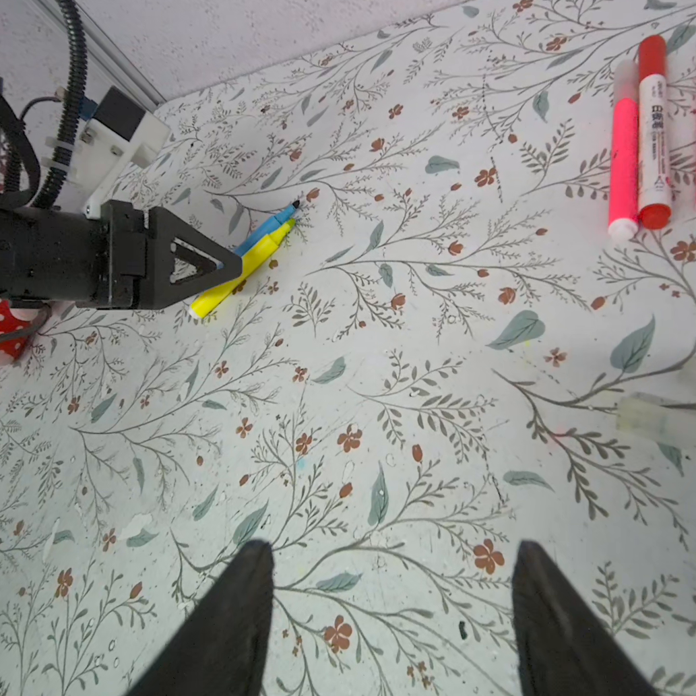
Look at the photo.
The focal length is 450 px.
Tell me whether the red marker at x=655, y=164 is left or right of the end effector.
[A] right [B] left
A
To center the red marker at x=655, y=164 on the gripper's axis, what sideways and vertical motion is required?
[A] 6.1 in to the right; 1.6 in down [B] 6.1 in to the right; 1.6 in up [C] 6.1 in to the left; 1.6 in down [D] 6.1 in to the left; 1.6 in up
B
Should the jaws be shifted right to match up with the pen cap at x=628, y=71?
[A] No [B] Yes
B
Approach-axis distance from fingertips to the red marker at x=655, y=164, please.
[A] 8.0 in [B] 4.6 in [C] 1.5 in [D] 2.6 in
A
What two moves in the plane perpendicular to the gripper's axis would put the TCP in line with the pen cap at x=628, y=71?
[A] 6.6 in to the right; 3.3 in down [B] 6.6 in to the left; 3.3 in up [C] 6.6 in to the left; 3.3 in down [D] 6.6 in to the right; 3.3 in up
D
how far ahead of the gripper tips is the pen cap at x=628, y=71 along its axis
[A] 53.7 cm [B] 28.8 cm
B
